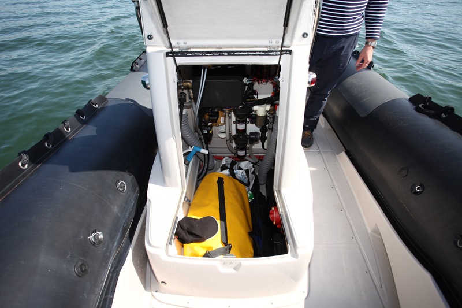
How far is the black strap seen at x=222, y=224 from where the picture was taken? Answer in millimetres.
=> Somewhere near 1648 mm.
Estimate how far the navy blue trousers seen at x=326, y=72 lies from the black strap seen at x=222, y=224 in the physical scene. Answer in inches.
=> Approximately 56.0 in.
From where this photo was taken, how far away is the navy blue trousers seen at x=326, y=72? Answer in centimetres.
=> It's about 229.8 cm away.
